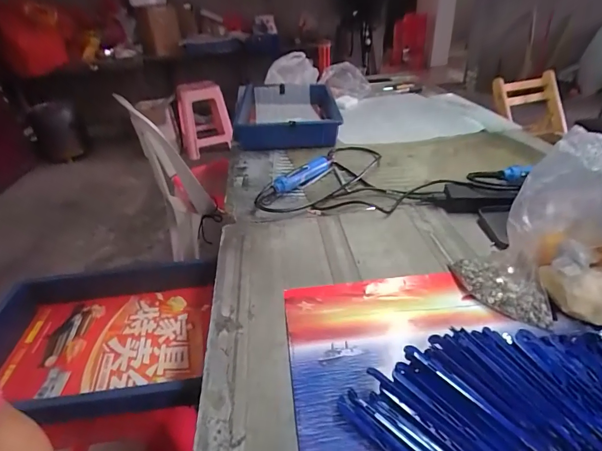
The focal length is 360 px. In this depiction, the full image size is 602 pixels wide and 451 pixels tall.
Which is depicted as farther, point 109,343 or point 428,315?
point 109,343

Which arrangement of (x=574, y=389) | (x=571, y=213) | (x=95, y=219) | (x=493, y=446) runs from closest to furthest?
(x=493, y=446), (x=574, y=389), (x=571, y=213), (x=95, y=219)

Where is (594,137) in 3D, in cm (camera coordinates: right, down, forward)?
(33.6, -10.0, 41.4)

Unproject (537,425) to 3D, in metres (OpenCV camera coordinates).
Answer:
(0.210, 0.178, 0.323)

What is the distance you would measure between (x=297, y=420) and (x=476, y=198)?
0.514 m

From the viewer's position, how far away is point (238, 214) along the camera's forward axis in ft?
2.327

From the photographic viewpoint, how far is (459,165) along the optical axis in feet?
2.848

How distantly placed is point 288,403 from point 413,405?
126 millimetres

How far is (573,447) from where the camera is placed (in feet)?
1.012

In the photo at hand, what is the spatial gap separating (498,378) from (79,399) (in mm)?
530

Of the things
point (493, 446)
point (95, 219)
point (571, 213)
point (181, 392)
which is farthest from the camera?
point (95, 219)

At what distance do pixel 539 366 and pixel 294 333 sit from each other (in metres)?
0.263

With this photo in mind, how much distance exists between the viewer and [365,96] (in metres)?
1.367

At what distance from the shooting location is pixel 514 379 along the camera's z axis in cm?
35.3

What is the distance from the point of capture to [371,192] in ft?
2.452

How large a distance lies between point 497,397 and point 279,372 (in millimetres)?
219

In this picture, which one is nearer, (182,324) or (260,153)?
(182,324)

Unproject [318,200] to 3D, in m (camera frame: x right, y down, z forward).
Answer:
(0.037, -0.052, 0.745)

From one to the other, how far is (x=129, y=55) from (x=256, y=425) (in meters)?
2.759

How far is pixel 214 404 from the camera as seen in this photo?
1.240 feet

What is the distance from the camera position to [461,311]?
47.8 centimetres

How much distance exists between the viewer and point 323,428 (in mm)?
355

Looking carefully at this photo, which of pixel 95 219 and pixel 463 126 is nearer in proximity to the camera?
pixel 463 126
